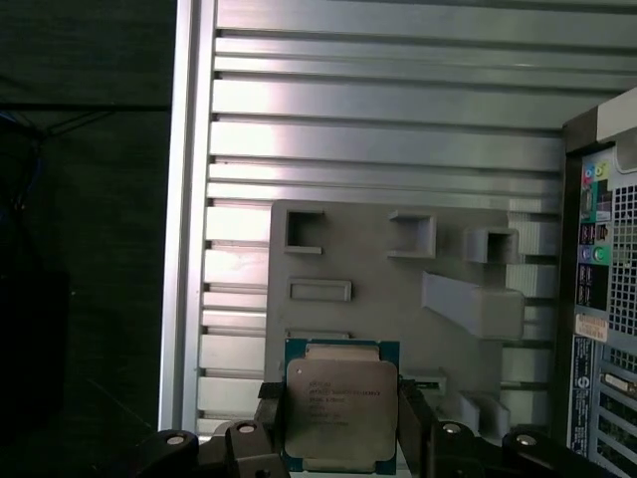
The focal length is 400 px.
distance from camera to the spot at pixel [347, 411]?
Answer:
149 mm.
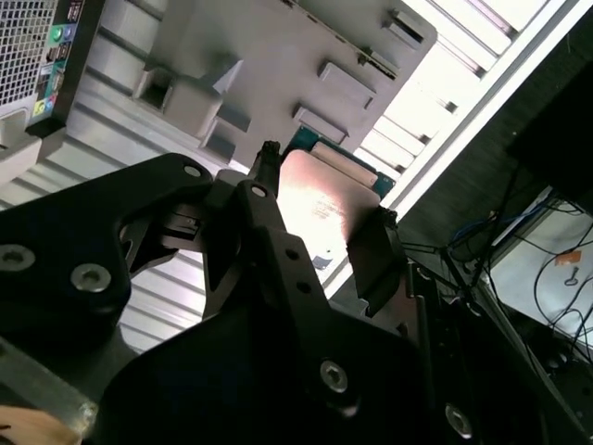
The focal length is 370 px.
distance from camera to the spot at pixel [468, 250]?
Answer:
1380 mm.
